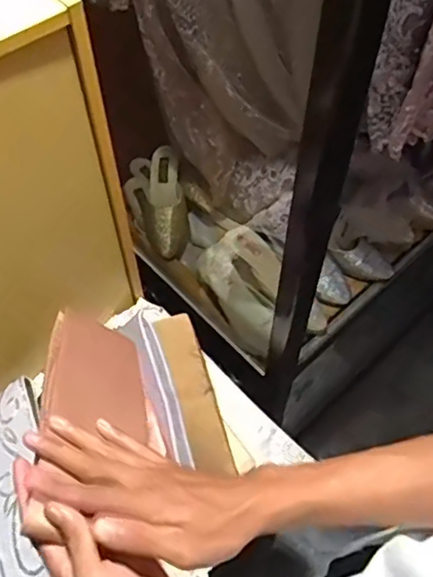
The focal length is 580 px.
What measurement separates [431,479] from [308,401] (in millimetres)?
1041

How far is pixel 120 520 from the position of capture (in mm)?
411

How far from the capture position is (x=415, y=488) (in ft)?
1.445

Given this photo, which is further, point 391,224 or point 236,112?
point 391,224

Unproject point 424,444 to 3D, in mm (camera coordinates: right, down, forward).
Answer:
(157, 117, 452)

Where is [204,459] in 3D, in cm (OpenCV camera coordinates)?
(-1.8, 24.5, 85.3)

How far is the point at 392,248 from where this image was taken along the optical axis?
1.097m

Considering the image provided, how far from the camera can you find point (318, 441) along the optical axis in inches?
58.47

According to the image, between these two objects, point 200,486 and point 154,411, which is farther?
point 154,411

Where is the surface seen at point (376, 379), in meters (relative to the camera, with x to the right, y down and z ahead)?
(0.414, 0.233, 1.538)

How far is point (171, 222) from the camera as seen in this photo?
104.7 cm

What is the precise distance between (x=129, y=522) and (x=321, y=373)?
1107mm

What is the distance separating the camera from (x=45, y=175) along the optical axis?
2.683ft

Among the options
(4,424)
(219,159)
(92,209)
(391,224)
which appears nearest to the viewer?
(4,424)

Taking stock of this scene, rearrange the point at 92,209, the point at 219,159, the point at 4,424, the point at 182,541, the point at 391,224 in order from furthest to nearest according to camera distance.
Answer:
the point at 391,224, the point at 219,159, the point at 92,209, the point at 4,424, the point at 182,541

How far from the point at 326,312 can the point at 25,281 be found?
20.90 inches

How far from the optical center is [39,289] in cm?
88.1

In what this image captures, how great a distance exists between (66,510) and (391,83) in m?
0.544

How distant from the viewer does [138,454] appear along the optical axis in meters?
0.468

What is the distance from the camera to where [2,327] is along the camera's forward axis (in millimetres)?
865

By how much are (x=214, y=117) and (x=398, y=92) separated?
0.354m

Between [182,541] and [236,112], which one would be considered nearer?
[182,541]

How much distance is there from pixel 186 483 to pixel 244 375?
0.548 meters
